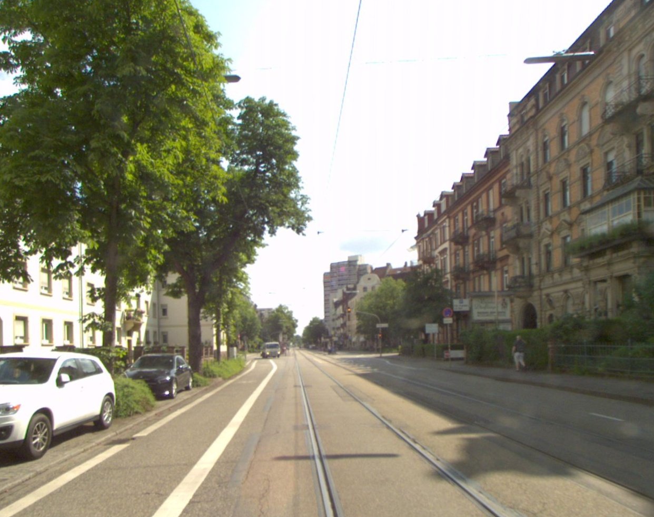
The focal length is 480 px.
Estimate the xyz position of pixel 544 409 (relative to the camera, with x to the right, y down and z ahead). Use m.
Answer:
(5.21, 3.66, 11.55)

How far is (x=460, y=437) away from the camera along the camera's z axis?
26.5 ft

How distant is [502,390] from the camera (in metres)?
16.4

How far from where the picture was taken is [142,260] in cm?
1414

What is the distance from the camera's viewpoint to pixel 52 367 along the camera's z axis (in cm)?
768

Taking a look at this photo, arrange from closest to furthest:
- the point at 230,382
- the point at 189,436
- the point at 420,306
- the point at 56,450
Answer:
the point at 56,450 < the point at 189,436 < the point at 230,382 < the point at 420,306

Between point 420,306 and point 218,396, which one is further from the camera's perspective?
point 420,306

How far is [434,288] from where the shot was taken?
51933 mm

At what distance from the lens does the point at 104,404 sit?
30.1 feet

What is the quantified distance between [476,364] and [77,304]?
2646 cm

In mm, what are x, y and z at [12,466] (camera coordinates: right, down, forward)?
(-4879, 3158, 6591)

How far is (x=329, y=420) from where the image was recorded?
991 cm

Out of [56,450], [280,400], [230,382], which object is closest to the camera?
[56,450]

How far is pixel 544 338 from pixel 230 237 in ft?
49.8

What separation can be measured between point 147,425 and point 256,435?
141 inches

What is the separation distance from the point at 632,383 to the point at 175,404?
586 inches

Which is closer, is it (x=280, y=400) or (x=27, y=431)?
(x=27, y=431)

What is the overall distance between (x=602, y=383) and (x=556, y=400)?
462 cm

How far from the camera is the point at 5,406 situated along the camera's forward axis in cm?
625

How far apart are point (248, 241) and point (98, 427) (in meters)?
19.0

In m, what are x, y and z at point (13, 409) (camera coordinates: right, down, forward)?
(-4.51, 2.13, 6.27)

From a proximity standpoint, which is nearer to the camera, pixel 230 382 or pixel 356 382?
pixel 356 382

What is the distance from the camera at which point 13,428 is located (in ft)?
19.9
